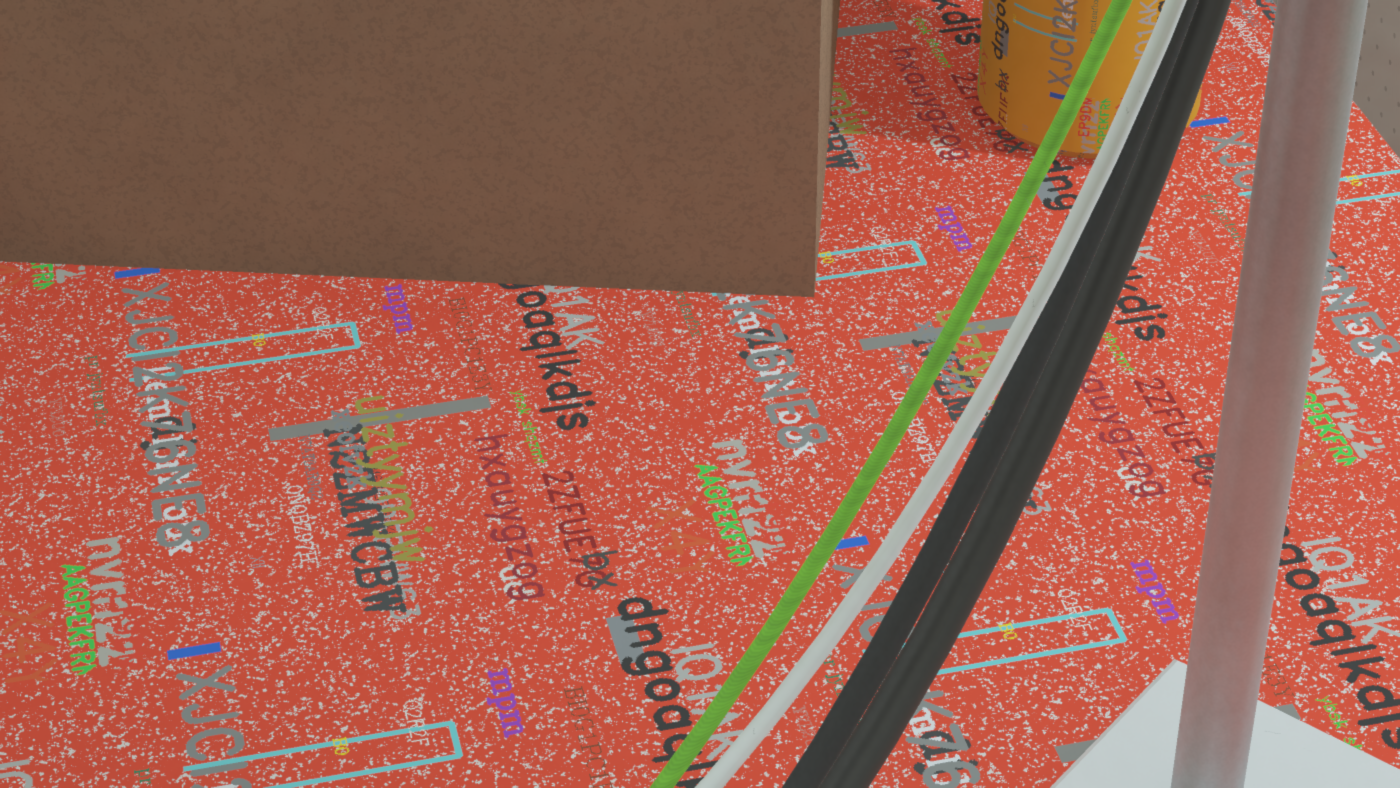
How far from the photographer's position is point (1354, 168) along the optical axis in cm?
98.4

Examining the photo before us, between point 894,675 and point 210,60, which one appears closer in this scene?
point 894,675

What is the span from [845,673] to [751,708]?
29 mm

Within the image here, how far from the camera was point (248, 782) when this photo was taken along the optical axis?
75.4 cm

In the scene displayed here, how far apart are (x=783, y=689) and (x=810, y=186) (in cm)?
41.6

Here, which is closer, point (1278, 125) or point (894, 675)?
point (894, 675)

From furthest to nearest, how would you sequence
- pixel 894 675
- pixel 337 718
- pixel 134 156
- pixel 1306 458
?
pixel 134 156, pixel 1306 458, pixel 337 718, pixel 894 675

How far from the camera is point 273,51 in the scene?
885 mm

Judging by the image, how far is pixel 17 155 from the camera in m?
0.917

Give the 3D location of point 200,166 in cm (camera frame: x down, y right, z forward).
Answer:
(-7.3, -16.0, 91.4)

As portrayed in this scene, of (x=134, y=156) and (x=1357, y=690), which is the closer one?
(x=1357, y=690)

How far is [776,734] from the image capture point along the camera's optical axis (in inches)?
30.19

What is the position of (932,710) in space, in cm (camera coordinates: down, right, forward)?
(8.6, 6.3, 77.4)

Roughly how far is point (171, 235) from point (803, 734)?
0.297 m

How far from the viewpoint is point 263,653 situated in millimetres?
793

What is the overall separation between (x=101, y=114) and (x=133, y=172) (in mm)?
23

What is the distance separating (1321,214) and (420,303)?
394mm

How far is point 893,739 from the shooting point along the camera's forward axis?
0.537 metres

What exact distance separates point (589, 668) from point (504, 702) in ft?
0.087

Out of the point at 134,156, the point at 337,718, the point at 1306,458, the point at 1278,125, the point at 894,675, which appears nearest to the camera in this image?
the point at 894,675

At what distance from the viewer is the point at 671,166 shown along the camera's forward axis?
89.9cm

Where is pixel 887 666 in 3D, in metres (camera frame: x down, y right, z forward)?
(0.050, 0.035, 0.525)

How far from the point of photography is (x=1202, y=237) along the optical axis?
95.1 centimetres
